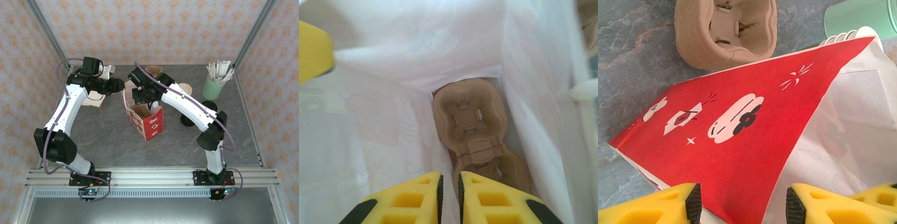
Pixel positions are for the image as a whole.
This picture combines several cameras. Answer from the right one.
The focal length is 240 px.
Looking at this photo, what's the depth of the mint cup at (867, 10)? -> about 47.5 centimeters
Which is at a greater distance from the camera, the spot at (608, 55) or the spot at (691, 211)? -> the spot at (608, 55)
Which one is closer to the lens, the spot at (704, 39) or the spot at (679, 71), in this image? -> the spot at (704, 39)
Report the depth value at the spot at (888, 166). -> about 17.2 centimeters
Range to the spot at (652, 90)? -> about 30.8 centimeters
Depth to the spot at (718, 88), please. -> about 20.4 centimeters
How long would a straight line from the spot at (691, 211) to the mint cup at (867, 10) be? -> about 52.3 centimeters
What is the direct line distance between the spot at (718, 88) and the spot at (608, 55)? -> about 16.1 centimeters
